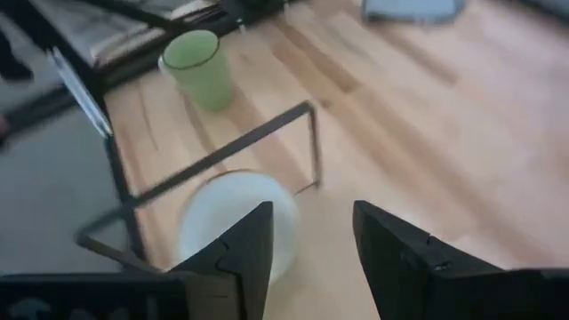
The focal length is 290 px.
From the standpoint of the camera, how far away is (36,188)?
1.543 feet

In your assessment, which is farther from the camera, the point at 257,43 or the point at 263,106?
the point at 257,43

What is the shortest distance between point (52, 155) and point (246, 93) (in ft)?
1.164

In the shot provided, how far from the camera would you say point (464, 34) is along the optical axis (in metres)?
0.496

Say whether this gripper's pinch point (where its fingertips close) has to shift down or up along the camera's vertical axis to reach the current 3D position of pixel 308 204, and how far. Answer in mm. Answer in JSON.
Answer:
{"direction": "down", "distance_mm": 38}

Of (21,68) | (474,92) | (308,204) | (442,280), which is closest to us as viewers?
(442,280)

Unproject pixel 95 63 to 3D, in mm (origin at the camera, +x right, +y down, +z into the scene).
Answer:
(-389, -200, 589)

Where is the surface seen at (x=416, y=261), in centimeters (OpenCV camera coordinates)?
(2.9, 2.2, 6.3)

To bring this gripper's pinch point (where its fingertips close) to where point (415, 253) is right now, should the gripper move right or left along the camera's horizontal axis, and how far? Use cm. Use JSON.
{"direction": "right", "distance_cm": 1.9}

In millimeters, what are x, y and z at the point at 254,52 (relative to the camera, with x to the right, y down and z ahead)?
(-59, -210, 560)

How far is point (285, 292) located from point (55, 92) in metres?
0.570

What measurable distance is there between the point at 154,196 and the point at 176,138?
0.935ft

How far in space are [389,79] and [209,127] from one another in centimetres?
30.6

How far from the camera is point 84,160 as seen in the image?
48.4 cm

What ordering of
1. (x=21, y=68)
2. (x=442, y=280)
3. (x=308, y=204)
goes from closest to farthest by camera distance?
(x=442, y=280)
(x=308, y=204)
(x=21, y=68)

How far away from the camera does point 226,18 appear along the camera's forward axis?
0.597 meters

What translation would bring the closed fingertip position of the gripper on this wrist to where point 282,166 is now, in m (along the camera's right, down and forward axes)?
(-0.015, -0.011, 0.309)

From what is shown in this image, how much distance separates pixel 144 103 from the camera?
1.762 ft

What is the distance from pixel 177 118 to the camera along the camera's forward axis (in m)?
0.502

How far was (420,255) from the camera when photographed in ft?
0.209

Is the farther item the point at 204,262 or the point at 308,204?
the point at 308,204

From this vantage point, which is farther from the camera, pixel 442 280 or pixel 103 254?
pixel 103 254

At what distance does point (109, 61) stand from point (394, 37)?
1.845ft

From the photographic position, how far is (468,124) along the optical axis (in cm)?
40.4

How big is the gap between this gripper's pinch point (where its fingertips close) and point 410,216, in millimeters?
286

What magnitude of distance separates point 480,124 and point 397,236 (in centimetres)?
41.5

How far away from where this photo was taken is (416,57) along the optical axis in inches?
19.12
